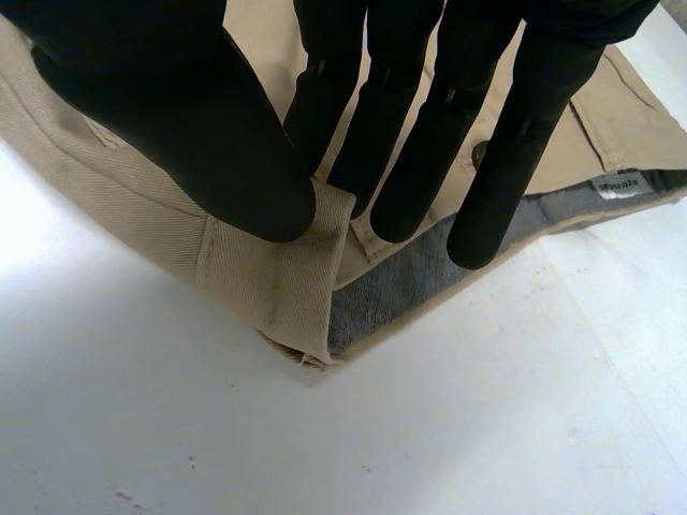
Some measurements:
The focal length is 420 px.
Q: Find the real distance, not the image one, between the spot at pixel x=473, y=416 and the waistband at x=269, y=279. In cm, please.
A: 9.4
Q: If I'm looking through this camera, how far away is the waistband at x=269, y=279, in cm?
A: 12.8
Q: How far off is the spot at pixel x=511, y=477 from whoever took this picture, in cm?
A: 15.5
Q: Give me the depth of the spot at pixel x=473, y=416. In cm, please.
A: 15.9
